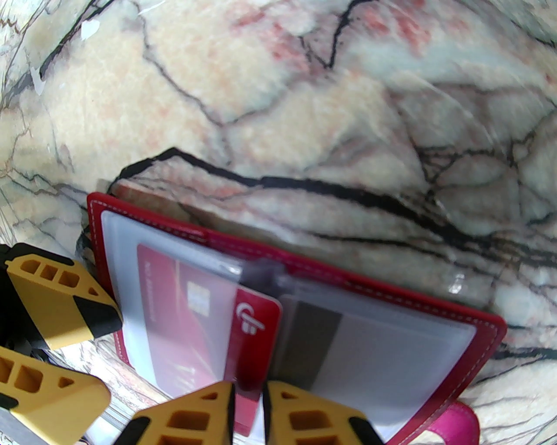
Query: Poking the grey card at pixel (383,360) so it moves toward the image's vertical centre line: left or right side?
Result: Right.
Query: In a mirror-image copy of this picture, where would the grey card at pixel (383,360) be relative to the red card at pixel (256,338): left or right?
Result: Left.
